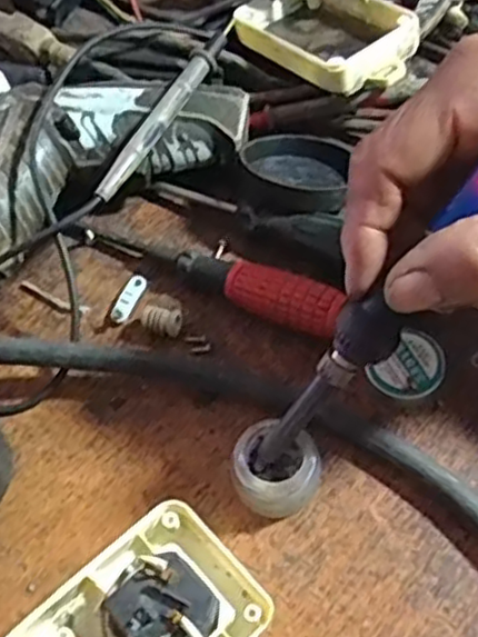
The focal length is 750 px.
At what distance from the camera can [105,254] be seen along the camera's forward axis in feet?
1.196

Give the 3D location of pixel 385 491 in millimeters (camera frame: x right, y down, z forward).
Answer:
(59, 70, 292)

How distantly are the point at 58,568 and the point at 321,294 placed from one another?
149mm

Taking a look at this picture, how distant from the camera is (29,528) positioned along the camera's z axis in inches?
11.65

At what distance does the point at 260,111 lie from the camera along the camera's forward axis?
0.394 meters

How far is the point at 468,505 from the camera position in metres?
0.275

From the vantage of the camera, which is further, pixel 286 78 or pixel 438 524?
pixel 286 78

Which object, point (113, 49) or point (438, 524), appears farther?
point (113, 49)

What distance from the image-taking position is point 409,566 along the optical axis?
27.5 cm

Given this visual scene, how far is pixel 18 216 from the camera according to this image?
0.342 m

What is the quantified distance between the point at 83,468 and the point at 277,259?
0.437 feet

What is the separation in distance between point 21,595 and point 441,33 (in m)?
0.364

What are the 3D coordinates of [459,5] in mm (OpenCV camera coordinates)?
(128, -179, 431)

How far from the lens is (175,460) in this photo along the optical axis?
1.005 feet

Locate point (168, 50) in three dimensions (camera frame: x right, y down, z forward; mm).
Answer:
(-36, -141, 410)

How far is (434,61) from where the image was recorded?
0.423m

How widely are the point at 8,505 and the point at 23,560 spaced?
24mm

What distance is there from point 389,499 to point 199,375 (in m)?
0.093

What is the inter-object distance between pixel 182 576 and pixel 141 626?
0.021 meters

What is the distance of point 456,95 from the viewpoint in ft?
0.752
